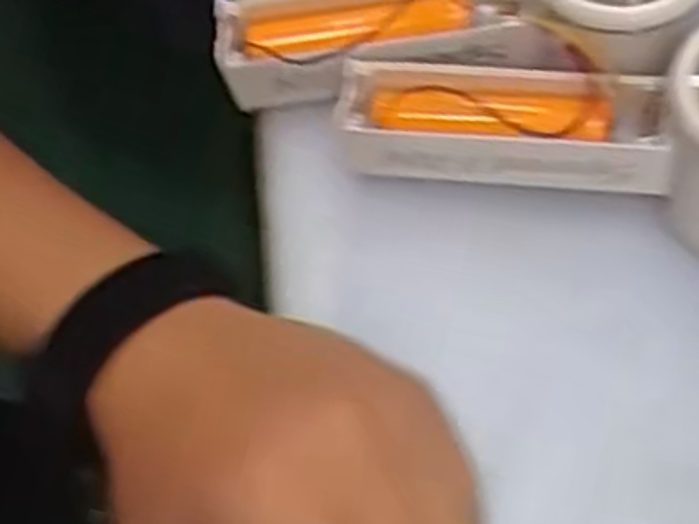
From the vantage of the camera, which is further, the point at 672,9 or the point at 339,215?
the point at 339,215

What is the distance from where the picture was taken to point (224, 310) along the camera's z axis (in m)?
0.318

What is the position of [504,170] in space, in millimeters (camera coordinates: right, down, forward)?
(46, -27, 328)

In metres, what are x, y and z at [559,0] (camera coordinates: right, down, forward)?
(0.060, -0.074, 0.309)

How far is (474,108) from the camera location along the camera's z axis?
13.00 inches

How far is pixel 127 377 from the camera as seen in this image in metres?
0.294

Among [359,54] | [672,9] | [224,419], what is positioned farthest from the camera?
[359,54]

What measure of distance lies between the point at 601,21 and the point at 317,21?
0.093 metres

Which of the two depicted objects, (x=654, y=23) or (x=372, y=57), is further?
(x=372, y=57)

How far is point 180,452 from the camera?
27.3 cm

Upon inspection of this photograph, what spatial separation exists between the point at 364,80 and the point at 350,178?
0.034 meters

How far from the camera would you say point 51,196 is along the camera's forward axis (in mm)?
355

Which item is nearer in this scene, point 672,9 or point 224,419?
point 224,419

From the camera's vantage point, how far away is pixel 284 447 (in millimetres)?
250

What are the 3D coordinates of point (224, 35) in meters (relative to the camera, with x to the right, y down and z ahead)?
(-0.039, -0.071, 0.344)

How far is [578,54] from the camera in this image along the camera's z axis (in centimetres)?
31.7

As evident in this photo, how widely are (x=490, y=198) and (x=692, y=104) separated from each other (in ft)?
0.237

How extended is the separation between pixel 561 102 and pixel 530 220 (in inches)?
1.48

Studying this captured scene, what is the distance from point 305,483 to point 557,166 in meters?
0.133

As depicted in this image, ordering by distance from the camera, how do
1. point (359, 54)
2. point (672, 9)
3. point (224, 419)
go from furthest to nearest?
point (359, 54)
point (672, 9)
point (224, 419)

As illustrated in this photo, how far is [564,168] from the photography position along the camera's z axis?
32.4 cm

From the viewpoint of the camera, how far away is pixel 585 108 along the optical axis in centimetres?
32.2

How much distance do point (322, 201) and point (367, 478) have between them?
0.131 m
